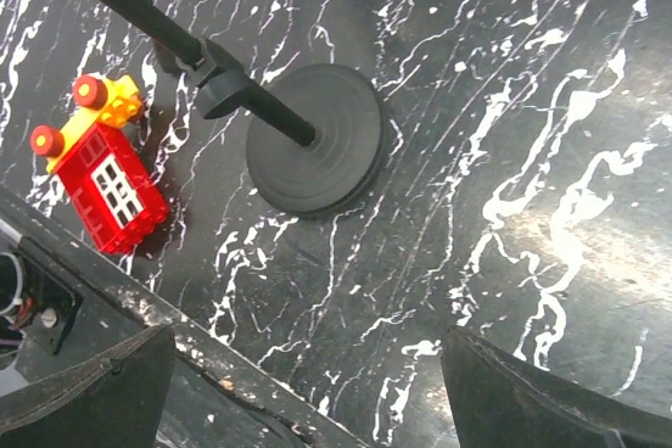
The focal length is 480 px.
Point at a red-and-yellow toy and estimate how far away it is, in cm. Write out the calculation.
Location: (119, 205)
Opposite edges: (78, 108), (155, 225)
Size in pixels = √((155 - 78)² + (225 - 108)²) = 140 px
Actual size ≈ 12.4 cm
Distance from the camera = focal length × actual size / size in pixels = 480 × 12.4 / 140 = 42.5 cm
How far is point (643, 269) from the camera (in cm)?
26.2
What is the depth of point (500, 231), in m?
0.30
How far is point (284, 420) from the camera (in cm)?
36.1
